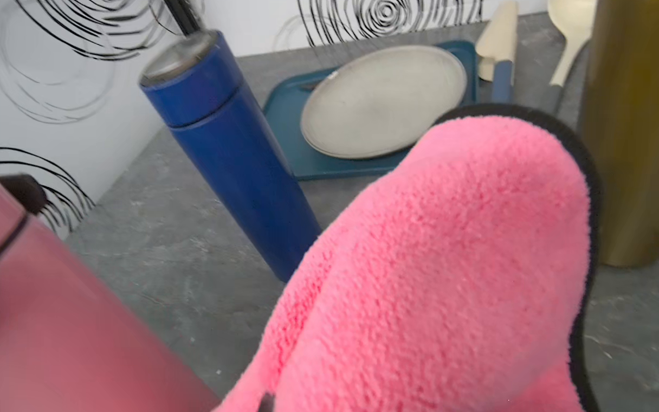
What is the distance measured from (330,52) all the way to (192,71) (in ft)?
1.564

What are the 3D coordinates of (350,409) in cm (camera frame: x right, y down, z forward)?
(0.3, 3.4, 6.7)

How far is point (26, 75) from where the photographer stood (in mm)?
543

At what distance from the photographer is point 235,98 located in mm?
236

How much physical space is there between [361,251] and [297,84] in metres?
0.547

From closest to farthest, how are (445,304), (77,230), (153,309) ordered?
(445,304)
(153,309)
(77,230)

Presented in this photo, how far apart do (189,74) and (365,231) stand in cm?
16.9

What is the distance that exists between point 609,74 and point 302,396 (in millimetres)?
219

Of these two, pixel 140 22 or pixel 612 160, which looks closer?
pixel 612 160

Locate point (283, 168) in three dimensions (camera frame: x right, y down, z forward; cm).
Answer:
(-3.9, -2.8, 29.1)

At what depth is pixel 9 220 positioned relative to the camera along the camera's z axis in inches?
4.51

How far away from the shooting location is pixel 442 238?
8.8 cm

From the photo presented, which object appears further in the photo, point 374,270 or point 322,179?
point 322,179

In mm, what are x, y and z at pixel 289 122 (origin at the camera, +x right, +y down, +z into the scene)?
(-62, -117, 537)

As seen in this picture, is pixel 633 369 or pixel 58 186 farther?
pixel 58 186

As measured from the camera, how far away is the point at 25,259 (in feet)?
0.378

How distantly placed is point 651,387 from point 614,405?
24 millimetres

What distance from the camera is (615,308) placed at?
0.885ft

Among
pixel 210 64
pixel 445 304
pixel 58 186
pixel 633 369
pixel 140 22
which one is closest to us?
pixel 445 304

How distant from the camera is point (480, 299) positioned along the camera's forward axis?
85 mm

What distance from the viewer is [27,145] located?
554mm

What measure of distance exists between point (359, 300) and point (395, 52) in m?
0.495

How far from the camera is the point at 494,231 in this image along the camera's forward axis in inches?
3.48
